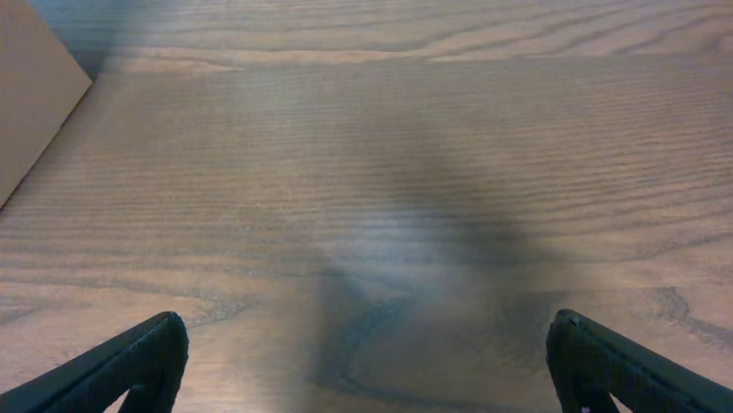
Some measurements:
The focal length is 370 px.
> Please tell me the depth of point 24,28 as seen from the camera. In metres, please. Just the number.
0.228
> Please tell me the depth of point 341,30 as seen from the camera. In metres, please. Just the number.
0.303
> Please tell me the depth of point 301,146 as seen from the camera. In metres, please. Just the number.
0.243
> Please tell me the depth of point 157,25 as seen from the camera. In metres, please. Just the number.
0.312
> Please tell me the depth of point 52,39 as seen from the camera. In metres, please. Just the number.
0.246
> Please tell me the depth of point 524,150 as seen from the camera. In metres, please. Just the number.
0.238
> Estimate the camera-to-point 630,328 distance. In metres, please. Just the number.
0.182
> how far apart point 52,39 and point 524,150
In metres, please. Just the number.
0.321
